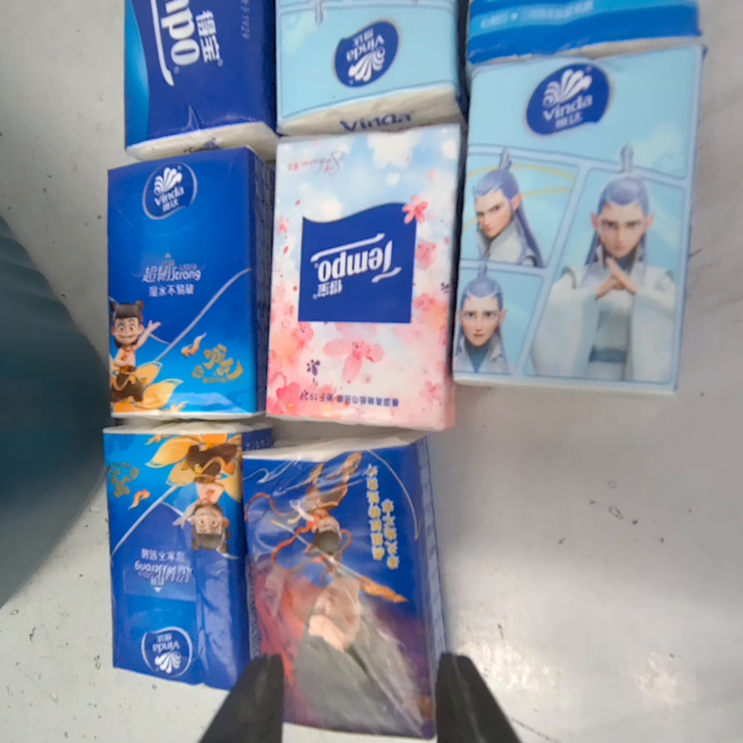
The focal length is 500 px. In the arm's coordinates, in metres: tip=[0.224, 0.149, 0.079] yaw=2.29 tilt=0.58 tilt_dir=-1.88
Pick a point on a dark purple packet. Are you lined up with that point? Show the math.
Dark purple packet: at (345, 569)
Where the gripper would land: (406, 608)
Offset right in the image ≈ -0.017 m
Offset up in the image ≈ 0.008 m
Image right, in the arm's axes = (cos(yaw), sin(yaw)) = (cos(2.29), sin(2.29)) = (-0.659, 0.752)
Image up, in the arm's axes = (-sin(yaw), cos(yaw)) = (-0.752, -0.659)
Move = offset right * image right + offset up * image up = -0.017 * (-0.659, 0.752) + 0.008 * (-0.752, -0.659) = (0.005, -0.018) m
New position = tip + move = (0.224, 0.149) + (0.005, -0.018) = (0.229, 0.131) m
Length of the move = sqrt(0.005^2 + (-0.018)^2) = 0.019 m
Lined up (within 0.02 m)? 0.019 < 0.02, so yes
